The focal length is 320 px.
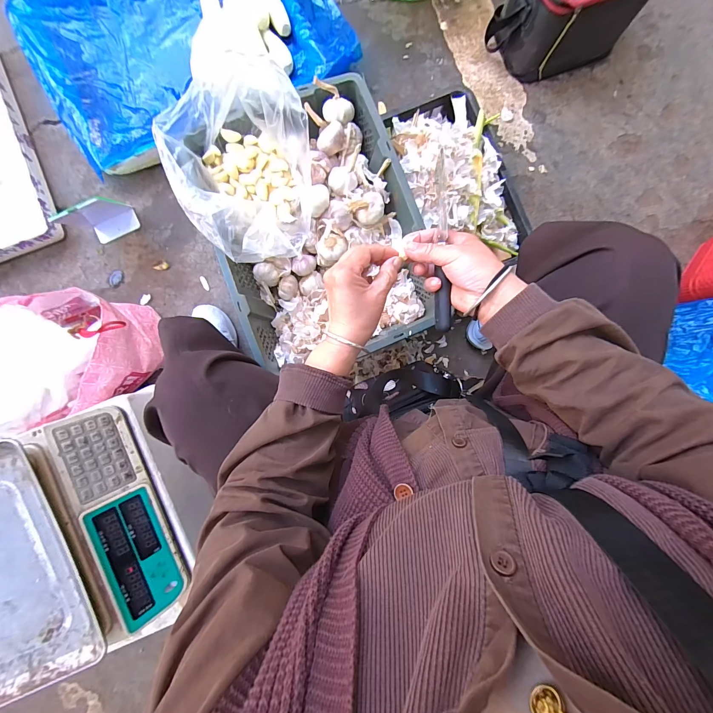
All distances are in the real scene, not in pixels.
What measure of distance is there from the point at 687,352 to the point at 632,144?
0.63 metres

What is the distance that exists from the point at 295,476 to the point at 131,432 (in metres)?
0.39

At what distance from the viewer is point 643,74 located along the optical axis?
836 mm

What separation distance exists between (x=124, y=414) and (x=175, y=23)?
3.198 feet

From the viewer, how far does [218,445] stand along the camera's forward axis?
0.35 m

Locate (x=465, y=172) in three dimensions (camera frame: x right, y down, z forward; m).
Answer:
(0.217, -0.366, 0.636)

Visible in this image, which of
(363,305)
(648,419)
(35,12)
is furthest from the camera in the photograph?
(35,12)

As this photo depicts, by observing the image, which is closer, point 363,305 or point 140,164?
point 363,305

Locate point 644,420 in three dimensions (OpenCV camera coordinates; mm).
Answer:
(222, 49, 246)

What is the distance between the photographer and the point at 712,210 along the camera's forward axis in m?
0.83

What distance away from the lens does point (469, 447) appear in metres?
0.30

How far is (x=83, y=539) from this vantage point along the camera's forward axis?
461 mm

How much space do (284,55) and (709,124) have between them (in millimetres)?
1106

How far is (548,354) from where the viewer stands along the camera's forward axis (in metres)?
0.29

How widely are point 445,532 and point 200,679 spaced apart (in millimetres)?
162

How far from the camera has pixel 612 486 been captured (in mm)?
211

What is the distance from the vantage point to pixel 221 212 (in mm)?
494

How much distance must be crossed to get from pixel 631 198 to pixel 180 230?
117.2cm

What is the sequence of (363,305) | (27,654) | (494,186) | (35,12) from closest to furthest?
(363,305) < (27,654) < (494,186) < (35,12)

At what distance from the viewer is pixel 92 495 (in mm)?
480

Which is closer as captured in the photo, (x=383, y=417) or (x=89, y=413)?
(x=383, y=417)

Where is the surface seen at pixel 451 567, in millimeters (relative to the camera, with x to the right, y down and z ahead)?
(53, 119, 180)

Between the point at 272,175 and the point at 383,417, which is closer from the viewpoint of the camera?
the point at 383,417
